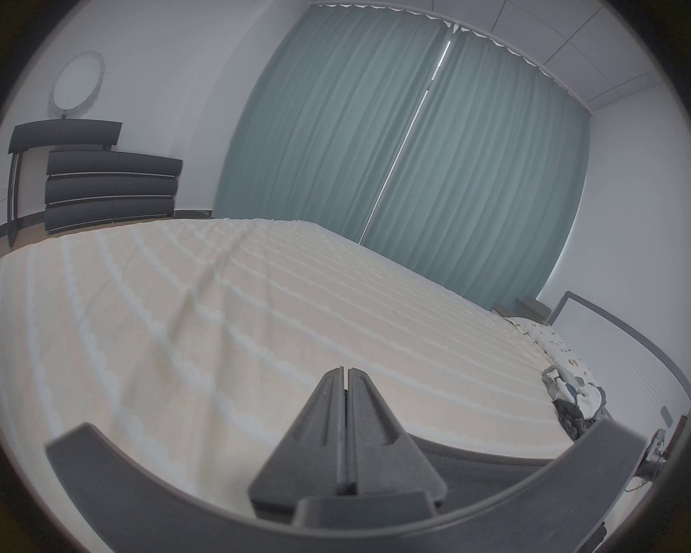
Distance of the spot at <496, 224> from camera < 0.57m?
No
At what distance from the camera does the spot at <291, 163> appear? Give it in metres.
1.47
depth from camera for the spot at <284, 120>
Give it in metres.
1.35
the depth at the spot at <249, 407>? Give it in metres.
0.14
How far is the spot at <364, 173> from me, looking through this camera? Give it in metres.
1.38
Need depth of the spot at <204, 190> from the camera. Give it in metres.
1.63
